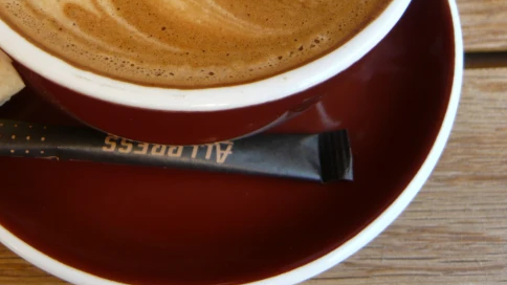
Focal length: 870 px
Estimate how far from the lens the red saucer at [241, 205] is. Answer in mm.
about 217 millimeters
